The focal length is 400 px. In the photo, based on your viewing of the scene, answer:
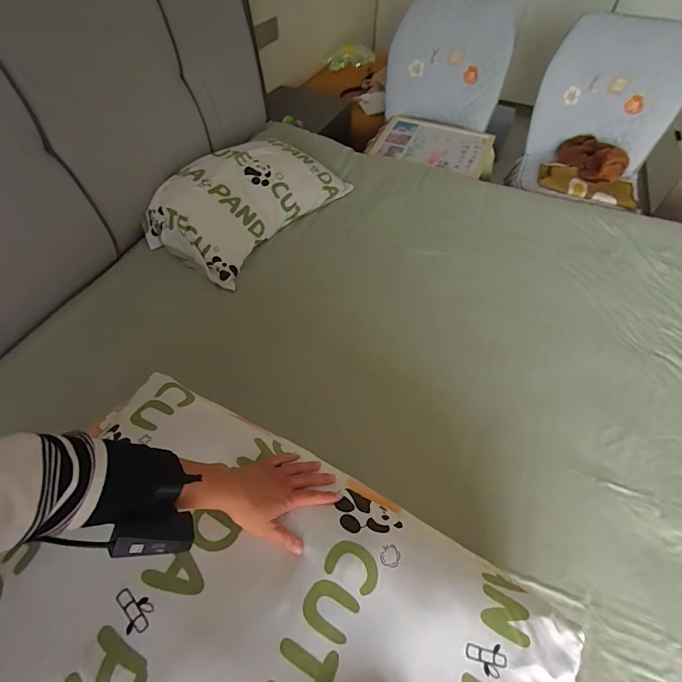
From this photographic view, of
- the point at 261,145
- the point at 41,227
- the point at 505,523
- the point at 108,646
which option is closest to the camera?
the point at 108,646

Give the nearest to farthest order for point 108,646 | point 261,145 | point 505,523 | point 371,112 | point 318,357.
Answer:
point 108,646 → point 505,523 → point 318,357 → point 261,145 → point 371,112

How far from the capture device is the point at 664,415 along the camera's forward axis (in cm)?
86.1

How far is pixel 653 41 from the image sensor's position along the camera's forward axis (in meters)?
1.278

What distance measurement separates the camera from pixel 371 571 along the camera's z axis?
18.50 inches

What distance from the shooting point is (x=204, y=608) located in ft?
1.418

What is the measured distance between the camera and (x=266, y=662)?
408 millimetres

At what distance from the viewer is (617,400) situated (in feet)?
2.899

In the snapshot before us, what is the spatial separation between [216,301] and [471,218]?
821mm

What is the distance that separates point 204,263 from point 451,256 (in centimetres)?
69.0

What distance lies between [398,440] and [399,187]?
0.872 m

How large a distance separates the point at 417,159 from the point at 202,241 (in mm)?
888

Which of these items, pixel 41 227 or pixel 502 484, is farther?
pixel 41 227

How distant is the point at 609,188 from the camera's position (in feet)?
4.503

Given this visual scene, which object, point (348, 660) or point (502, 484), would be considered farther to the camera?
point (502, 484)

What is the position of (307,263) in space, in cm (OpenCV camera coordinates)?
(-9.5, -22.1, 113.4)

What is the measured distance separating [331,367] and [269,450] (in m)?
0.363

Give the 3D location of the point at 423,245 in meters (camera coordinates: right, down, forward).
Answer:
(0.243, -0.281, 1.176)

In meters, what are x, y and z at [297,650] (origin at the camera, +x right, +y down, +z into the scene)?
(-0.046, 0.324, 0.419)

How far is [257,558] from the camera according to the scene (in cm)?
46.9

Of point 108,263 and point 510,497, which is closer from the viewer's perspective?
point 510,497

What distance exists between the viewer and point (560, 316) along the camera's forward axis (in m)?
1.026

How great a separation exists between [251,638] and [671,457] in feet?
2.807
